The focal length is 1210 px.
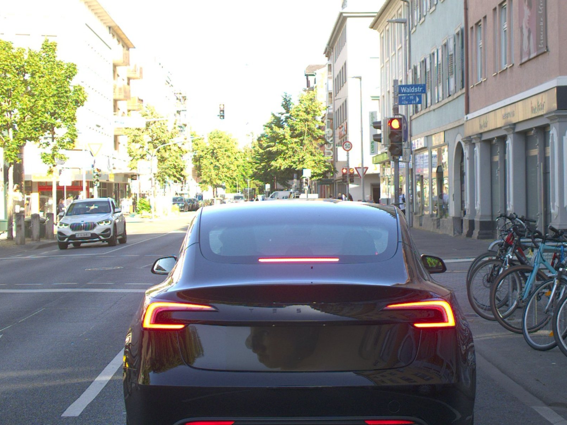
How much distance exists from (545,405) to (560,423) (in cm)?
79

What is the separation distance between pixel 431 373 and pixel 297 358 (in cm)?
64

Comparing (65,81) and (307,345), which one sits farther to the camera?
(65,81)

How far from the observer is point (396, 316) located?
5672mm

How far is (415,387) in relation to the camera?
5.76 m

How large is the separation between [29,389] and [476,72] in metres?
32.1

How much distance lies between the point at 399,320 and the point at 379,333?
129mm

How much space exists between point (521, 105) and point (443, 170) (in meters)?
16.1

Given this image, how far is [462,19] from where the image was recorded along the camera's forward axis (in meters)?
42.8

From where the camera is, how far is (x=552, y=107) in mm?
28620

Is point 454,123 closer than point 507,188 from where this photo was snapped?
No

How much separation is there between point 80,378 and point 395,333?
5.02m

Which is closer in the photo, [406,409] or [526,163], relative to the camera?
[406,409]

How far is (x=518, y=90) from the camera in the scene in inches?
1303

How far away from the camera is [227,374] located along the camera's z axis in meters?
5.80

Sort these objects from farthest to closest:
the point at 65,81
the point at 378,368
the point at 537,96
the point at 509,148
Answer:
the point at 65,81 > the point at 509,148 > the point at 537,96 > the point at 378,368

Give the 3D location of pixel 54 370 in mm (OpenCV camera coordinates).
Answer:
(-1968, 1351, 10476)

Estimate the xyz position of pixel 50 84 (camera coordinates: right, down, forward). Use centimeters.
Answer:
(-854, -468, 4456)

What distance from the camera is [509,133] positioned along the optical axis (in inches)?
1353

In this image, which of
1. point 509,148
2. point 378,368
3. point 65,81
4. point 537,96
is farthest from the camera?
point 65,81

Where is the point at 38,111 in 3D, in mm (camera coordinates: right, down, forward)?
(-8842, -3626, 43975)

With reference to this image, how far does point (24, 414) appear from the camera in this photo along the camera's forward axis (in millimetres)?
8371

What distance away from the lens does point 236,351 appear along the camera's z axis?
5.81 metres
